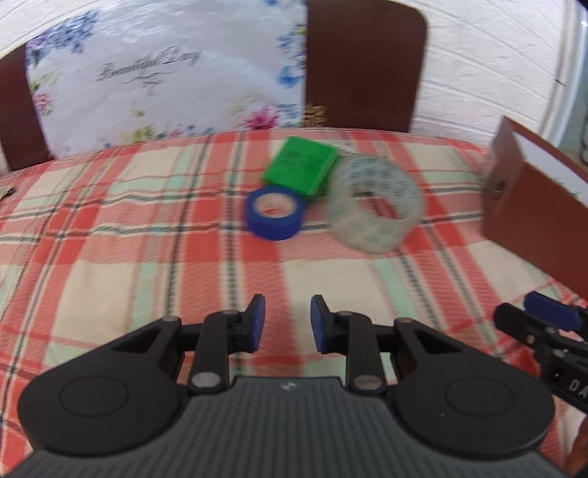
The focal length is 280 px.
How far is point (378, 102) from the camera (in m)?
0.398
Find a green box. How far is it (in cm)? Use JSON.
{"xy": [303, 163], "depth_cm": 26.8}
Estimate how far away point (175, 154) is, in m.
0.335
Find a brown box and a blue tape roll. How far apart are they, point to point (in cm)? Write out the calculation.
Brown box: at (517, 189), depth ≈ 19.6 cm
Blue tape roll: at (274, 210), depth ≈ 24.4 cm
Offset in the image plane ≈ 23.9 cm
Depth offset = 24.4 - 19.6 = 4.8 cm
Distance = √(offset in the image plane² + depth offset²) = √(23.9² + 4.8²) = 24.4 cm
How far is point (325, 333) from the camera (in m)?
0.103
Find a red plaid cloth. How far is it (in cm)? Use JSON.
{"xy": [117, 239], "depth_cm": 22.6}
